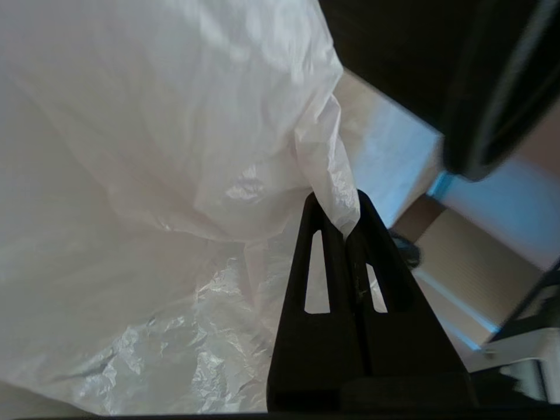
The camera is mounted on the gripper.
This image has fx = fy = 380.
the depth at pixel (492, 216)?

118.8cm.

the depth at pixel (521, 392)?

36.9cm.

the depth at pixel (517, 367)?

37.6cm.

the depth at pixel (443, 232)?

124.2cm.

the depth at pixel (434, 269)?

118.8cm.

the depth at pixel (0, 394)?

43.4cm.

